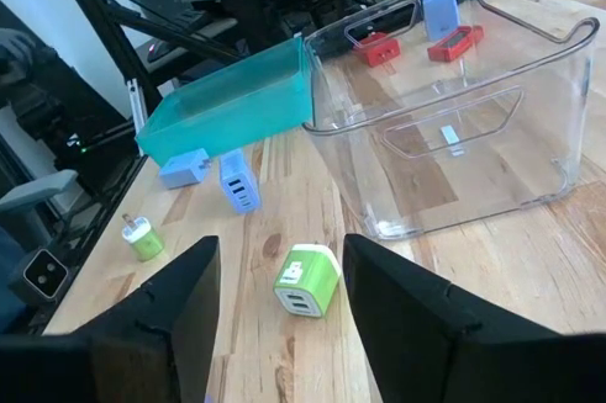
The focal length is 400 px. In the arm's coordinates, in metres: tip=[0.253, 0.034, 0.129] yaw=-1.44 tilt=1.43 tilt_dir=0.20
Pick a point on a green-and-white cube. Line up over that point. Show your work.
Green-and-white cube: at (305, 286)
Spot straight below the gripper: below the picture
Offset right in the picture ≈ -0.030 m
Offset up in the picture ≈ 0.105 m
Picture right, in the arm's axes = (cos(yaw), sin(yaw)) = (cos(-1.44), sin(-1.44)) = (0.130, -0.991)
Picture up, in the arm's axes = (-sin(yaw), cos(yaw)) = (0.991, 0.130)
Move = offset right × picture right + offset up × picture up = -0.030 × (0.130, -0.991) + 0.105 × (0.991, 0.130) = (0.100, 0.043) m
Goal = tip + move = (0.253, 0.034) + (0.100, 0.043) = (0.353, 0.077) m
Distance to move = √(0.100² + 0.043²) = 0.109 m
Already lined up (within 0.02 m)? 0.109 ≥ 0.02, so no
